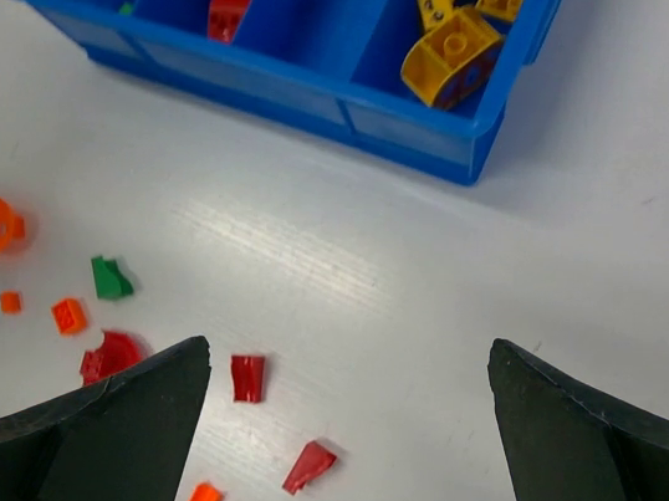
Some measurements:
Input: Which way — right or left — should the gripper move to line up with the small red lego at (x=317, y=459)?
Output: left
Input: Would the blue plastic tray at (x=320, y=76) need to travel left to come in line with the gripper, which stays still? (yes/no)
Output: no
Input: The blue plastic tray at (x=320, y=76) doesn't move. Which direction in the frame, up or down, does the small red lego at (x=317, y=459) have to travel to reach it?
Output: up
